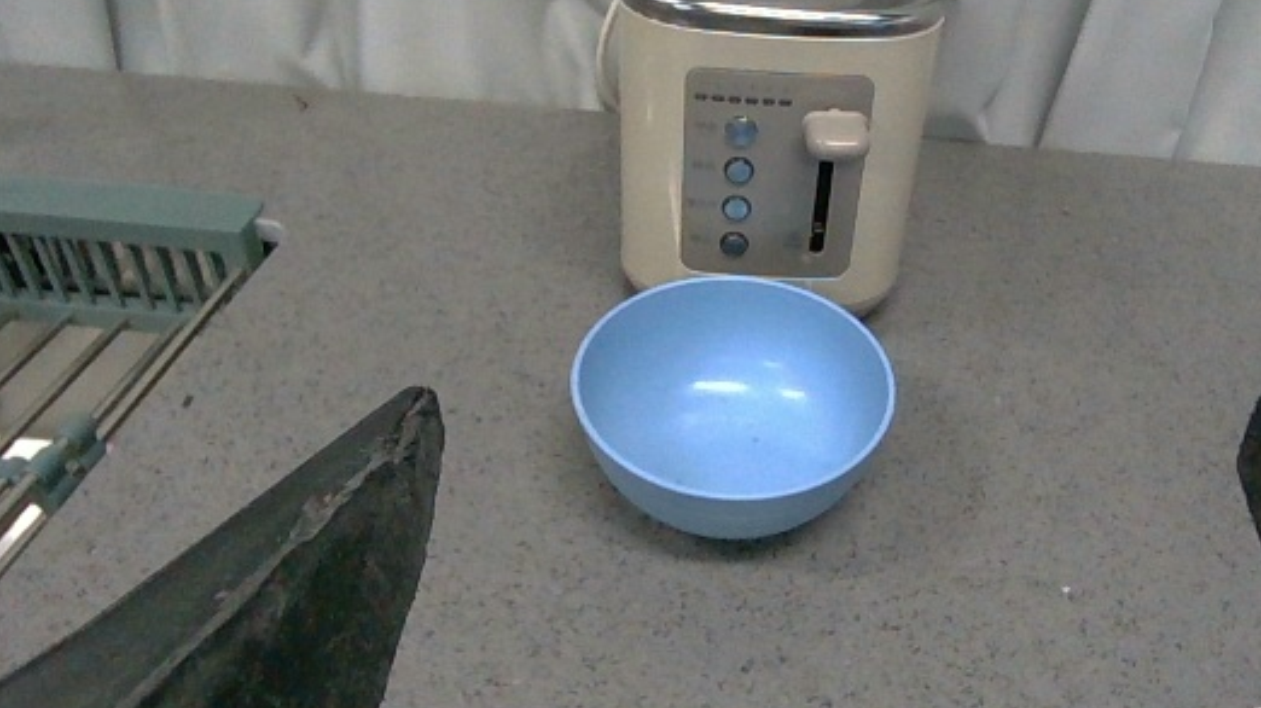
Which way does the blue bowl at [730, 395] have to go in the picture to reach the dish rack at [97, 279]? Up or down?
A) down B) up

B) up

Is the blue bowl at [730, 395] narrow enough to grasp if the fingers open to 19 cm?
A) Yes B) No

A) Yes

Determine whether the dish rack at [97, 279] must move left or right to become horizontally centred in the image.
A) left B) right

B) right

Someone wants to drag the dish rack at [97, 279] to the blue bowl at [730, 395]. Do they drag it right or left in the picture?
A) left B) right

B) right

